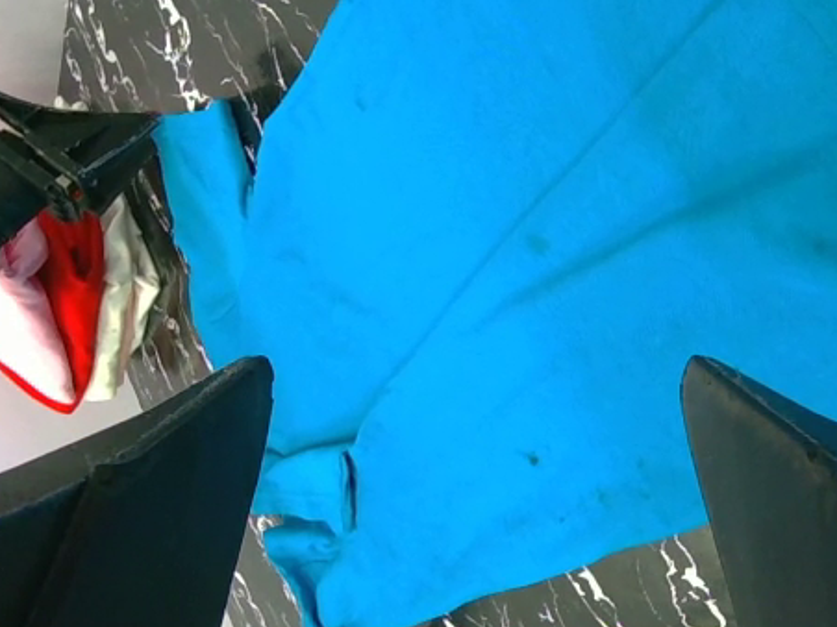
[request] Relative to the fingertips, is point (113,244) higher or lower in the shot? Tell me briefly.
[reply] Point (113,244) is higher in the shot.
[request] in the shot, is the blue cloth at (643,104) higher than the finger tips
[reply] Yes.
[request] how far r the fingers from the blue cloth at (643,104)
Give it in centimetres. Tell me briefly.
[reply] Right now, the blue cloth at (643,104) is 15.4 centimeters from the gripper tips.
